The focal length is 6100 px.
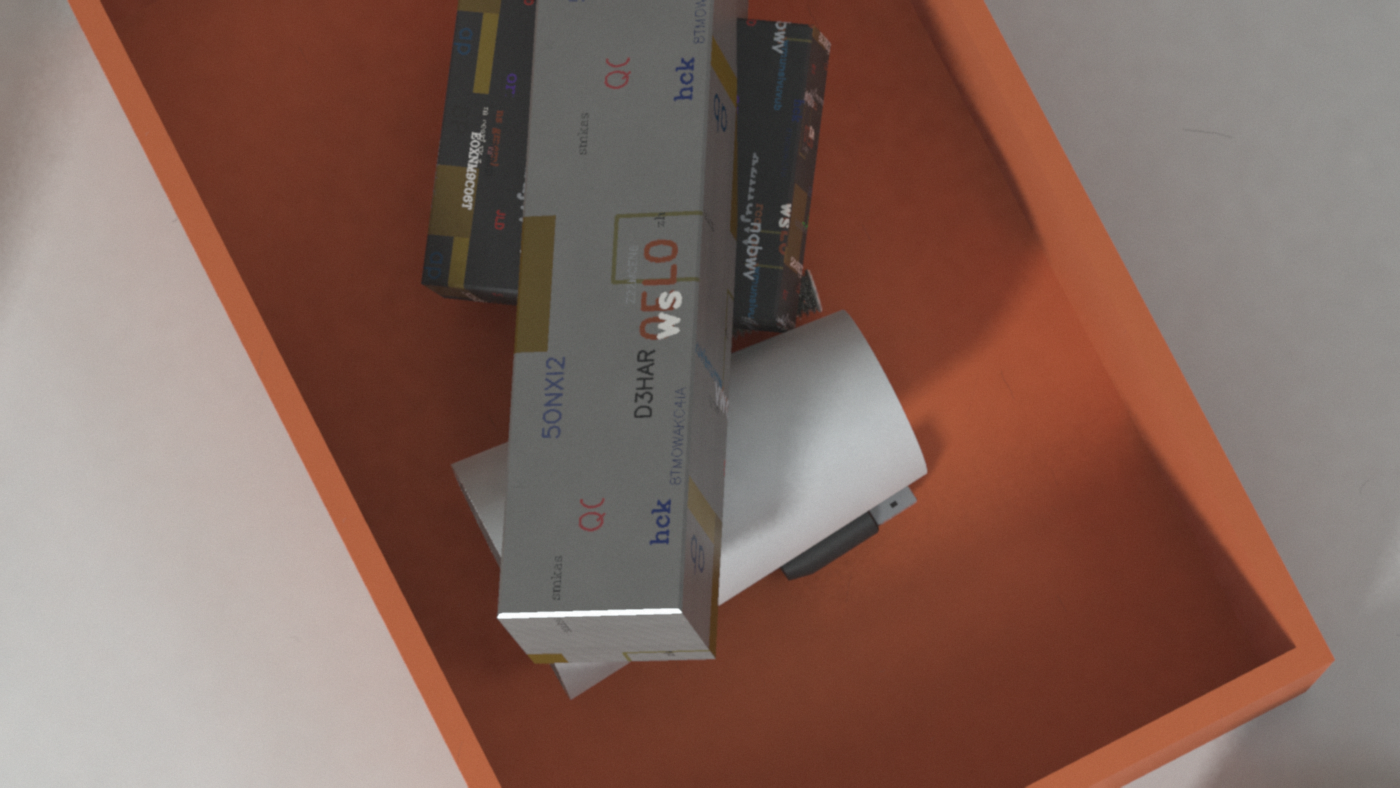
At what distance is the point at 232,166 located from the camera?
5.141 ft

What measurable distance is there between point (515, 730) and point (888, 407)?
13.1 centimetres

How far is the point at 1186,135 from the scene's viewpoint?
1.57m

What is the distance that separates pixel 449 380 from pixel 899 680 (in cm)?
13.8

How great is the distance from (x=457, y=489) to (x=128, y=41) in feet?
0.47

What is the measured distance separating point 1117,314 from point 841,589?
11.3 cm

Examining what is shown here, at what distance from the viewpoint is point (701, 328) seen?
4.827 feet

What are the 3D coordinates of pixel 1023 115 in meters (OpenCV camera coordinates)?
(0.079, -0.068, 1.495)

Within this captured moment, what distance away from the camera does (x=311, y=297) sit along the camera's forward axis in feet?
5.12

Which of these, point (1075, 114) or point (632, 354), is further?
point (1075, 114)

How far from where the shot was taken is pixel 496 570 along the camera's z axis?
1551 millimetres

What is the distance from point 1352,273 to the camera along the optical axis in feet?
5.13

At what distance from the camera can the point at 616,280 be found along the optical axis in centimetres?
147.5

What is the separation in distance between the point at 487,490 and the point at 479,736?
0.08 meters

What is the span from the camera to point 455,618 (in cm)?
154.9

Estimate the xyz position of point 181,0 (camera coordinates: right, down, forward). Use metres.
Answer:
(-0.134, -0.101, 1.574)

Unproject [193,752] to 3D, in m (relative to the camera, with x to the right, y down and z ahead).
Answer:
(-0.128, 0.091, 1.547)

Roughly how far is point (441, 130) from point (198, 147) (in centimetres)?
7.4

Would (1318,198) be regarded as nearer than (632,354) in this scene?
No

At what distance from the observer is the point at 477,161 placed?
1528mm
